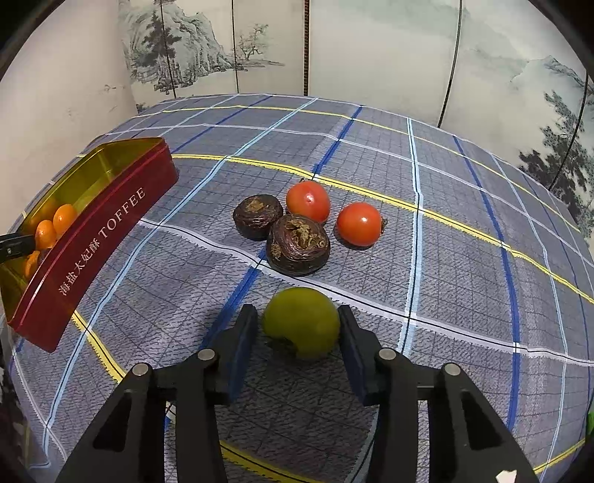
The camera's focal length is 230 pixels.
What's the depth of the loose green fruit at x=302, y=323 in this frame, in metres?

About 0.092 m.

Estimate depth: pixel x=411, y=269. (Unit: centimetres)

About 14.6 cm.

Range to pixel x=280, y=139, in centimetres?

About 26.9 cm.

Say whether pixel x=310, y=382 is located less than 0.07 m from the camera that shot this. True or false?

False.

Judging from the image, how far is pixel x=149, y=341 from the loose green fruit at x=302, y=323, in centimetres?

About 9.6 cm.

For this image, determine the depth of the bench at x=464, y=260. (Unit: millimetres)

About 150 mm.

